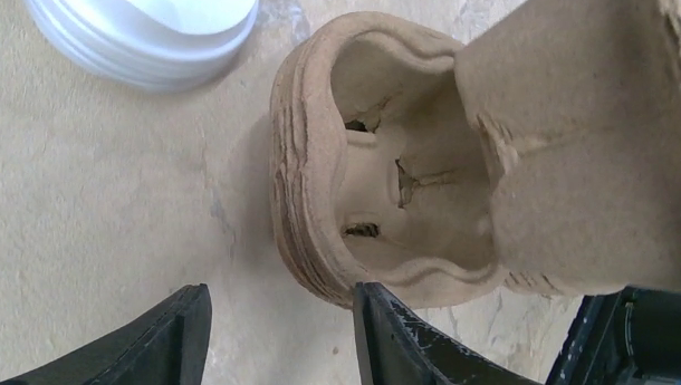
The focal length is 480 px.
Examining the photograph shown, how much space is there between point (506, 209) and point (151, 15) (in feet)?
0.414

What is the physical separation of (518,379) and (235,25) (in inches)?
6.12

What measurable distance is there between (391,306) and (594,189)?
0.052 m

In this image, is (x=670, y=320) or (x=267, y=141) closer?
(x=267, y=141)

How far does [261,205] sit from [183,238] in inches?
1.49

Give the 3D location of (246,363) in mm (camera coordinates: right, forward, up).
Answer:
(-39, 194, -71)

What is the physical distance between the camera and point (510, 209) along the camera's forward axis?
11.4 cm

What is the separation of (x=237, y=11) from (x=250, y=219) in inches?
3.27

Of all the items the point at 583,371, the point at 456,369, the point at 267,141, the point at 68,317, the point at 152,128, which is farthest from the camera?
the point at 583,371

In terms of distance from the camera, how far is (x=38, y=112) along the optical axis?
160mm

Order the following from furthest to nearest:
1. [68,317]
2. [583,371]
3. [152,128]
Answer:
1. [583,371]
2. [152,128]
3. [68,317]

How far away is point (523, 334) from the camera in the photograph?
12.25 inches

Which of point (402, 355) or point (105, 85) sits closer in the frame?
point (402, 355)

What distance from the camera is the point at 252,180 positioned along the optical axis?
207 mm

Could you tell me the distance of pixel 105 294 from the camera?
16.5 cm

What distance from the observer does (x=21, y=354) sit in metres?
0.147

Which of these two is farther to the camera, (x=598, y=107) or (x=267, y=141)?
(x=267, y=141)

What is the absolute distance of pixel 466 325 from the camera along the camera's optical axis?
0.280m

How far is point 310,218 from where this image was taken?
0.148 metres

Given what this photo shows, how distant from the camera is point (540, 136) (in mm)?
109

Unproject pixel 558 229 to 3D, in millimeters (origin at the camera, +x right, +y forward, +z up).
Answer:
(46, 105, -8)

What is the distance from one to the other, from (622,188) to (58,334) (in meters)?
0.168

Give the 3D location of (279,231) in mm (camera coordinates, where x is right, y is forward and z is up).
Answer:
(-21, 161, -13)
